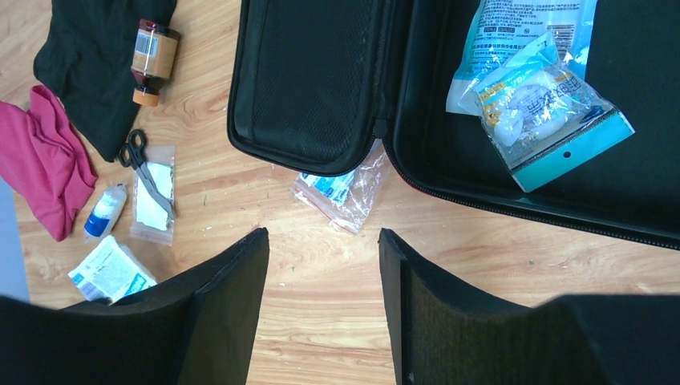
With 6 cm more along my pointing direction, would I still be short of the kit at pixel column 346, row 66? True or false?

True

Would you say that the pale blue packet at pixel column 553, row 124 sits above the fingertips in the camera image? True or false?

True

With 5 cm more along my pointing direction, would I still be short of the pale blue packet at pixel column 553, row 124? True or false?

True

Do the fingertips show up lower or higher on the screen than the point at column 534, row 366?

Higher

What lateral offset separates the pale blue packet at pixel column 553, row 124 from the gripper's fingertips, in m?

Right: 0.158 m

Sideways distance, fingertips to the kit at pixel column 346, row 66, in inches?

Right: 0.5 in

